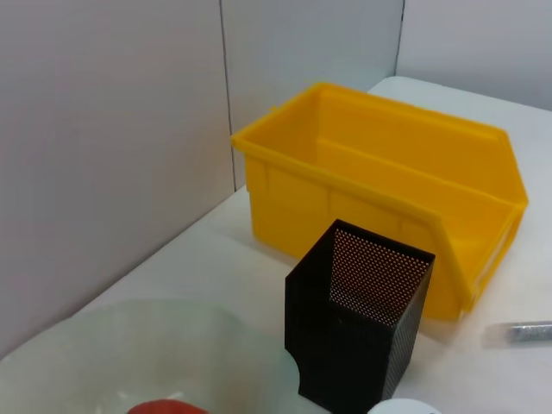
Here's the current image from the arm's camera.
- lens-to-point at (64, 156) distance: 38.3 centimeters.
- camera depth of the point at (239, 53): 50.7 centimeters.
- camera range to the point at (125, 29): 39.0 centimeters.
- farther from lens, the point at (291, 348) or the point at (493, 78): The point at (493, 78).
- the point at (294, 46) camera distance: 58.2 centimeters.
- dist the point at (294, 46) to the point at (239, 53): 9.9 centimeters.
